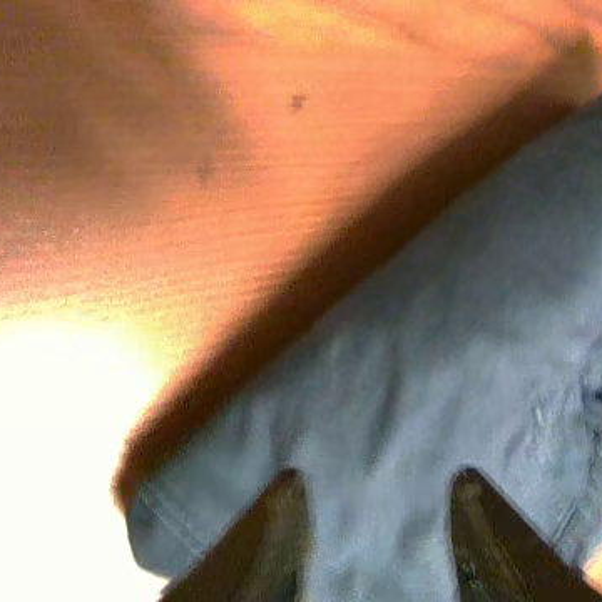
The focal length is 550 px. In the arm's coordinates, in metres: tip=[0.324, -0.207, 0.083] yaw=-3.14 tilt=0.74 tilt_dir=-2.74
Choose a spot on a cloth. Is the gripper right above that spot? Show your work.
Cloth: at (440, 362)
Going straight down, the gripper lands at: (178, 364)
Gap right in the image ≈ 0.070 m
Gap up in the image ≈ -0.001 m
Image right, in the arm's axes = (cos(yaw), sin(yaw)) = (cos(-3.14), sin(-3.14)) = (-1.000, -0.002)
Image up, in the arm's axes = (-sin(yaw), cos(yaw)) = (0.002, -1.000)
Move = gap right × image right + gap up × image up = 0.070 × (-1.000, -0.002) + (-0.001) × (0.002, -1.000) = (-0.070, 0.001) m
New position = tip + move = (0.324, -0.207) + (-0.070, 0.001) = (0.254, -0.206) m
Length of the move = √((-0.070)² + 0.001²) = 0.070 m
Lined up (within 0.02 m)? 0.070 ≥ 0.02, so no
